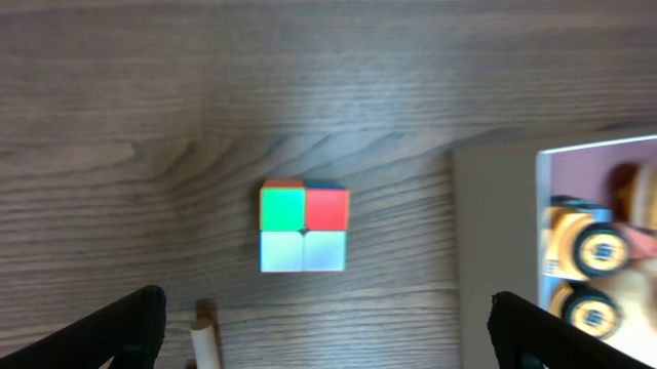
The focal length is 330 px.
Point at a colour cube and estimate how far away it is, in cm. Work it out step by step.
Pixel: (304, 205)
Edges: (261, 226), (347, 226)
Size in the image = 347 - 261 = 86 px
Actual size ~ 5.0 cm
Depth = focal length * actual size / size in the image = 330 * 5.0 / 86 = 19.2 cm
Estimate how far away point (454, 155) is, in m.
0.244
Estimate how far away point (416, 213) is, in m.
0.253
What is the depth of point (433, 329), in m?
0.266
